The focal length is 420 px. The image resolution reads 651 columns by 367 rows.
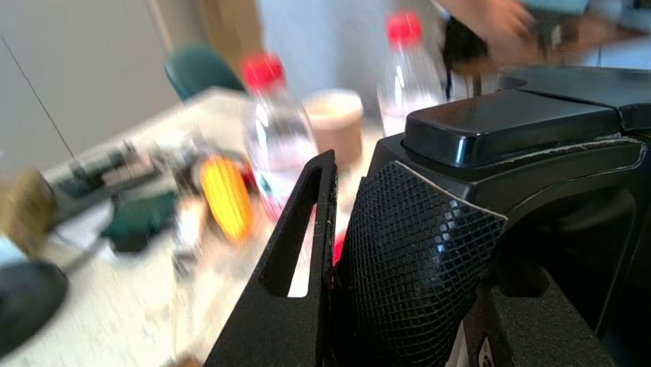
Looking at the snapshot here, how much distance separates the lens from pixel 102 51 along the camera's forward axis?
1733 mm

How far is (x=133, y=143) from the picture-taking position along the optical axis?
2.500 feet

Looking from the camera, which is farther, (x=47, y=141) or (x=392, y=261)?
(x=47, y=141)

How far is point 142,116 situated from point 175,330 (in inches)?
67.19

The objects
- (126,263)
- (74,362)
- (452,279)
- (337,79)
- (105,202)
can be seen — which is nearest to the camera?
(452,279)

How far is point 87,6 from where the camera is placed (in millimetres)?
1663

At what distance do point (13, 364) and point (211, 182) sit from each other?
0.852 feet

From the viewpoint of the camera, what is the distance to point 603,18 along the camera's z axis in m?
1.231

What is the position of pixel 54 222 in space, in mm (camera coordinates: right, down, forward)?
(-361, 52, 577)

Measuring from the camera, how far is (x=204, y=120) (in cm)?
80.5

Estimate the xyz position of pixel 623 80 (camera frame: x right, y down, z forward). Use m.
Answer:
(0.082, -0.028, 0.109)

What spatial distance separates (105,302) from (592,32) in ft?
4.538

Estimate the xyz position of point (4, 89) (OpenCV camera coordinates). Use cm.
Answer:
(-110.6, -32.4, 150.5)

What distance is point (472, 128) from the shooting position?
0.083 metres

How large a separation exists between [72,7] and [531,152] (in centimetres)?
194.3

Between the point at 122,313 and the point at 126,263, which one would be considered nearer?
the point at 122,313

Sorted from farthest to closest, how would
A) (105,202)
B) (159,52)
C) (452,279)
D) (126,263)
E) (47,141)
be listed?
(159,52)
(47,141)
(105,202)
(126,263)
(452,279)

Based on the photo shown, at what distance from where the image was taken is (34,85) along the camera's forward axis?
157.5 cm

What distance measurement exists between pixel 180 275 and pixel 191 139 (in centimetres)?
25.9

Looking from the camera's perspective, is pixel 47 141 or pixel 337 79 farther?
pixel 47 141

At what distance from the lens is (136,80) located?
185.9 centimetres

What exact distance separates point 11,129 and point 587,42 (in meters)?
1.917

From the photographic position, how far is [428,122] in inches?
3.50
